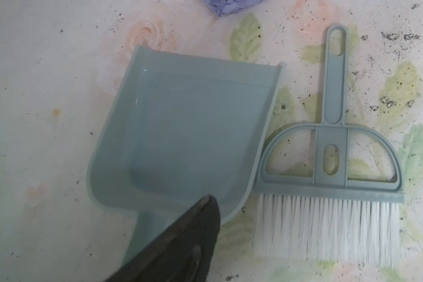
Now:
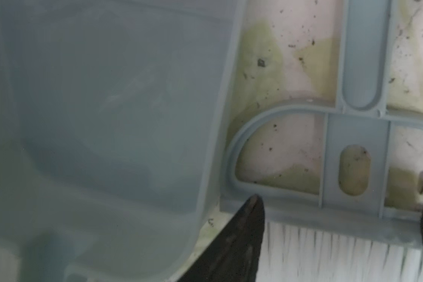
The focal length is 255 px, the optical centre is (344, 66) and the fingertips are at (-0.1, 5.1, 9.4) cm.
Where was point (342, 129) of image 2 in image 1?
[324, 135]
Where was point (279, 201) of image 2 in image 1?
[290, 183]
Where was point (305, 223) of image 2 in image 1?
[304, 194]
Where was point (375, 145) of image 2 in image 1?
[341, 143]
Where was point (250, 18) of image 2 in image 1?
[280, 85]
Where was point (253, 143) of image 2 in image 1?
[275, 152]
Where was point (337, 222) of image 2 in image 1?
[322, 191]
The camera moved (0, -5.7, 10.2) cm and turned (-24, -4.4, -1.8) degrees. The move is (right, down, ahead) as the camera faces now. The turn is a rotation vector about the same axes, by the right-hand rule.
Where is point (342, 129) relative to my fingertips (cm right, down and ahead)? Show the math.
Same point in image 1: (324, 135)
Lens distortion: small
Corrected for the turn = (324, 135) rotated by (24, 4.4, 1.8) degrees = (344, 26)
Shift in y = 26 - 129 = -103 px
Pixels from centre = 26 - 66 = -40 px
Depth = (focal length · move down - pixels from centre · move ahead) / shift = (255 · (-5.7) - (-40) · 10.2) / (-103) = (-1453.5 - (-408)) / (-103) = -1045.5 / (-103) = 10.2 cm
Right of the camera ≈ -0.1 cm
Down from the camera ≈ 2.3 cm
Offset = (right, down, depth) - fingertips = (-0.1, 2.3, 10.2) - (-0.1, 5.1, 9.4) = (0.0, -2.8, 0.8) cm
Between the fingers? no
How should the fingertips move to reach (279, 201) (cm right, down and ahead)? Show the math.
Same point in image 1: (290, 183)
Lens distortion: small
Corrected for the turn = (290, 183) rotated by (24, 4.4, 1.8) degrees = (313, 67)
Shift in y = 67 - 201 = -134 px
Pixels from centre = 67 - 66 = 1 px
Depth = (focal length · move down - pixels from centre · move ahead) / shift = (255 · (-5.7) - 1 · 10.2) / (-134) = (-1453.5 - 10.2) / (-134) = -1463.7 / (-134) = 10.9 cm
Right of the camera ≈ -2.7 cm
Down from the camera ≈ 5.4 cm
Offset = (right, down, depth) - fingertips = (-2.7, 5.4, 10.9) - (-0.1, 5.1, 9.4) = (-2.6, 0.3, 1.5) cm
Between the fingers? maybe
